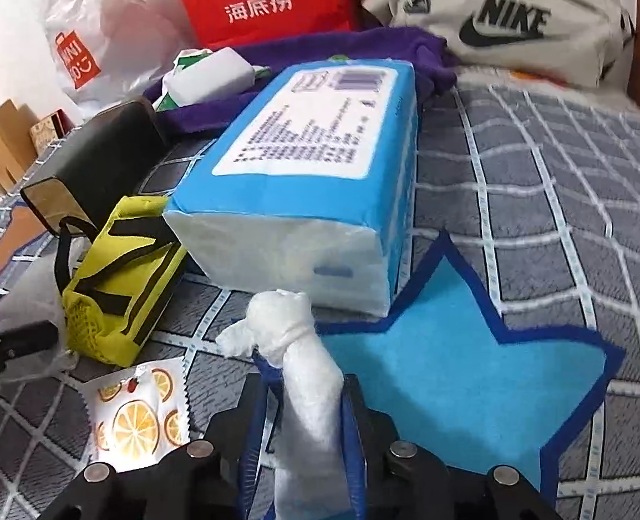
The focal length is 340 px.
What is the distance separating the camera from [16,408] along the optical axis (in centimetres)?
13.4

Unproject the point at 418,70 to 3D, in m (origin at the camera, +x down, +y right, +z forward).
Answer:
(-0.136, 0.071, 0.211)

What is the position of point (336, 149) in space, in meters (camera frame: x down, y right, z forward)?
(-0.043, 0.007, 0.128)

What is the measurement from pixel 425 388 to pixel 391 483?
5.9 centimetres

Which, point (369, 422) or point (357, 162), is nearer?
point (369, 422)

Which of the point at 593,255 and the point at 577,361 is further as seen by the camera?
the point at 593,255

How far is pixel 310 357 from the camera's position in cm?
11.0

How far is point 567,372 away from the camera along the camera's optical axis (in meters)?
0.10

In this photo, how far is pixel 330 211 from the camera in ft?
0.36

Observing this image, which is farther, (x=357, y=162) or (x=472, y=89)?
(x=472, y=89)

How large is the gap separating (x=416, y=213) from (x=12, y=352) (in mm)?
222

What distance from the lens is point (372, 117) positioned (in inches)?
5.54

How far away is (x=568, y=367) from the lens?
0.329 ft

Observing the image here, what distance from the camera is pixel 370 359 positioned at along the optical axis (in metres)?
0.13

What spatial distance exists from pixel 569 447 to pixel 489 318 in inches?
2.49

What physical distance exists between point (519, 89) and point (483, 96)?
72mm

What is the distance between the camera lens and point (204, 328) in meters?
0.15

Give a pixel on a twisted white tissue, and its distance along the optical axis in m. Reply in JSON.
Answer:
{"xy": [308, 363], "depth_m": 0.108}
